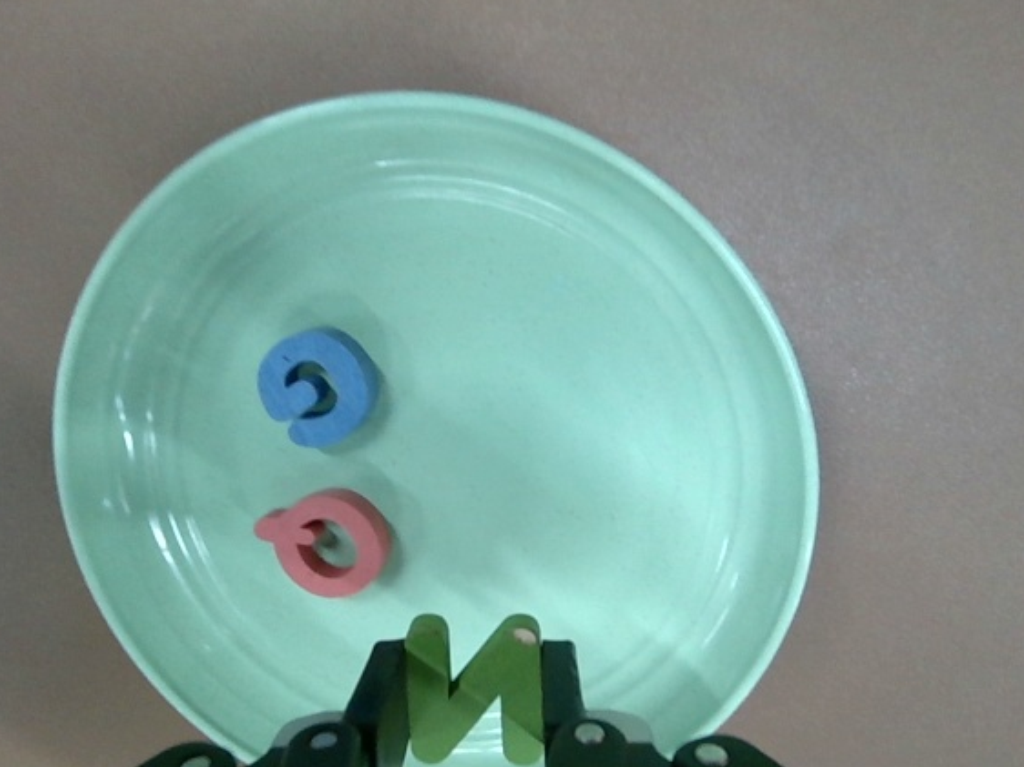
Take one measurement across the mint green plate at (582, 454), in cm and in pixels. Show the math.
Actual size ~ 18.9 cm
Edges: (55, 432), (809, 415)
Size in pixels = sqrt((809 - 55)**2 + (432 - 415)**2) = 754 px
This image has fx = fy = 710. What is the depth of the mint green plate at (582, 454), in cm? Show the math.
Depth = focal length * actual size / size in pixels = 710 * 18.9 / 754 = 17.8 cm
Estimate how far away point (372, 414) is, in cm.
19.7
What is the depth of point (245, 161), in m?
0.165
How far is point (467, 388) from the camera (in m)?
0.193
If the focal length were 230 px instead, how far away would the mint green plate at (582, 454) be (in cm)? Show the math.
Depth = focal length * actual size / size in pixels = 230 * 18.9 / 754 = 5.8 cm
